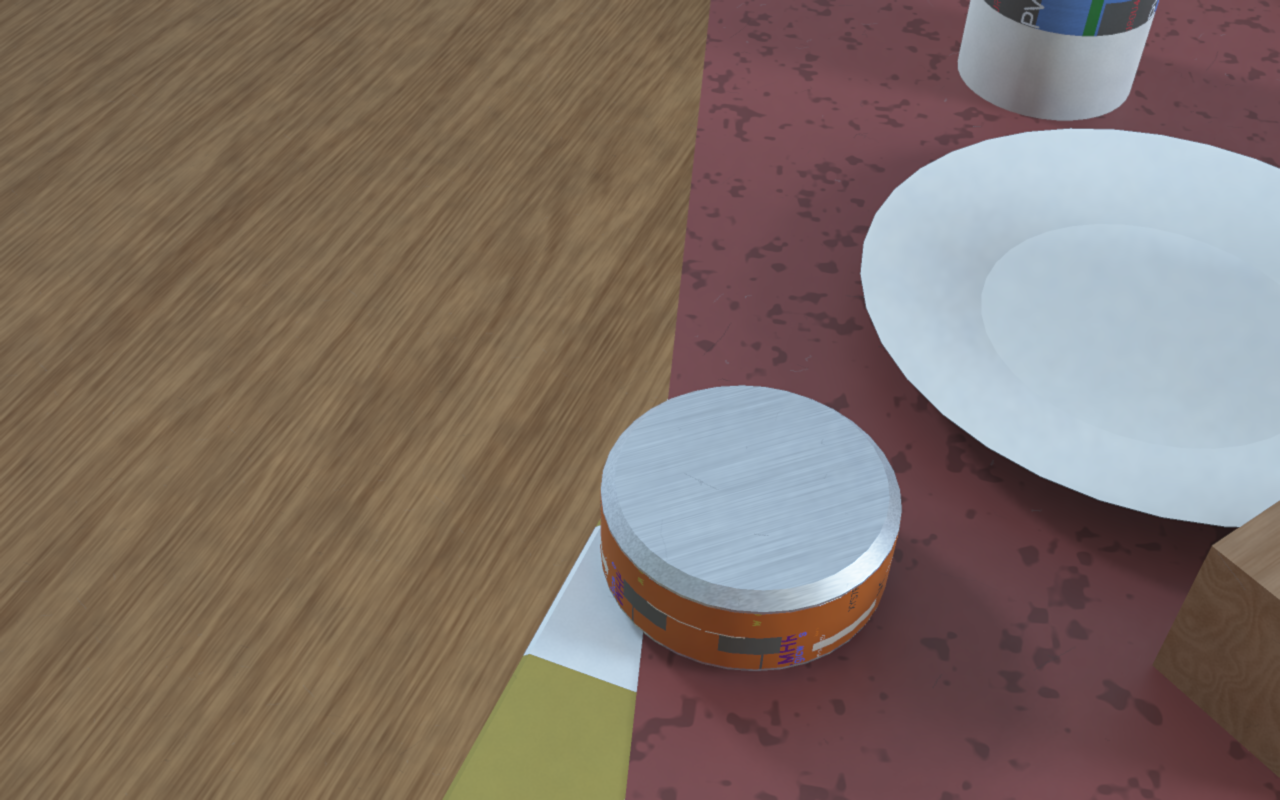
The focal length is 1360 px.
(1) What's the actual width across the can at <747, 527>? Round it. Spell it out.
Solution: Eight centimetres.
